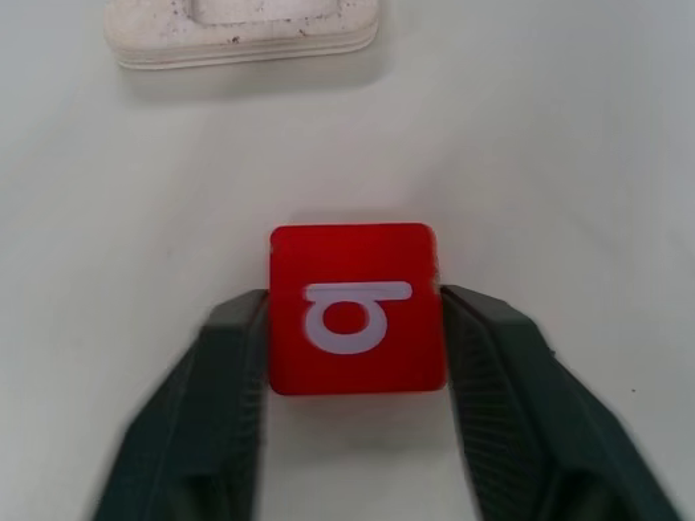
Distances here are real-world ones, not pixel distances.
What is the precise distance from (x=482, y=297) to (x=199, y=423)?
54 mm

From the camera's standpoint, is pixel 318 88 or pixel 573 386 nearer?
pixel 573 386

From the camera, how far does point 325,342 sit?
93mm

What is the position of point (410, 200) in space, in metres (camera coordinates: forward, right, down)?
(0.113, 0.013, -0.013)

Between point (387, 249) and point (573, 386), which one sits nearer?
point (573, 386)

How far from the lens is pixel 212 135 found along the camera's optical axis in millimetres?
113

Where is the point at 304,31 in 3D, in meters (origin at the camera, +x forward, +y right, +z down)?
(0.112, -0.009, -0.049)

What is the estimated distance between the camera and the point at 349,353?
93 mm

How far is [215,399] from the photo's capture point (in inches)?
2.58

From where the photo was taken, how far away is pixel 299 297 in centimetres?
9.5

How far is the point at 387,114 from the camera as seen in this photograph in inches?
4.57

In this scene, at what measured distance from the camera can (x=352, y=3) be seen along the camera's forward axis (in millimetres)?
113

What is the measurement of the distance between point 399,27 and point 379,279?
0.06 metres

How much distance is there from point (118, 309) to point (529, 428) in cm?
8.1

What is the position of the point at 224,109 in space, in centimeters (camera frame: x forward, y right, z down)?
(11.4, -2.7, -3.3)

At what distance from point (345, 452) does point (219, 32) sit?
0.291ft

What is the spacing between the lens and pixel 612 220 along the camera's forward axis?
0.12 m

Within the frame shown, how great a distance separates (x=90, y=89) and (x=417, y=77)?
0.240 feet

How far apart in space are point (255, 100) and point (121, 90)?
1.19 inches

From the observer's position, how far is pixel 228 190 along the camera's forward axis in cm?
11.1
